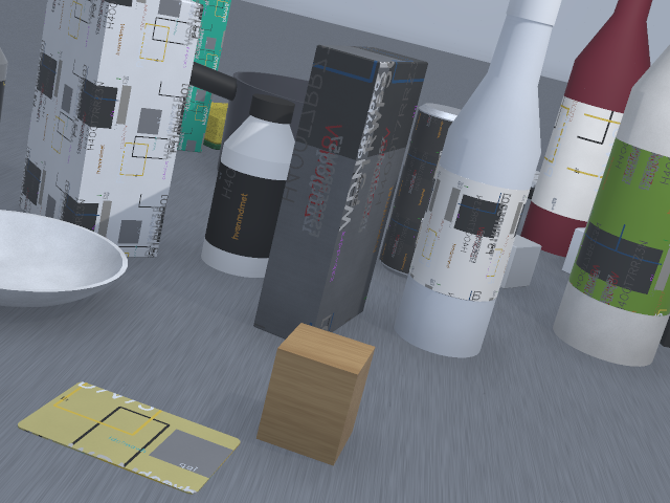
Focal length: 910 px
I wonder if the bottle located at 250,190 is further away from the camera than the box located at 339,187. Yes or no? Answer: Yes
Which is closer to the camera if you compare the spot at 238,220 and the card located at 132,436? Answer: card located at 132,436
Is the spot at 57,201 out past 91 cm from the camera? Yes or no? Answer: No
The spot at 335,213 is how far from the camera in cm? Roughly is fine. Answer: 53
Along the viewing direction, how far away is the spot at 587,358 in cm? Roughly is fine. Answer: 65
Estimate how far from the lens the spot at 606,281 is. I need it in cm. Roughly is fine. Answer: 64
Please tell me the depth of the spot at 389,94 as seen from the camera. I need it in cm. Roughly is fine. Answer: 53
